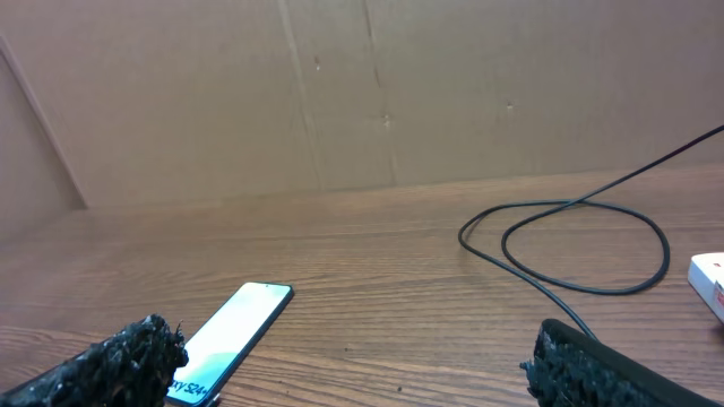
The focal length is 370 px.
Q: Does reaching the phone mean moving the hand left or right?
A: Left.
Q: how much further does the gripper need to advance to be level with the phone
Give it in mm.
A: Approximately 209 millimetres.
Q: How much do I need to move up or down, in my own frame, to center the gripper on the phone? Give it in mm.
A: Down by 209 millimetres.
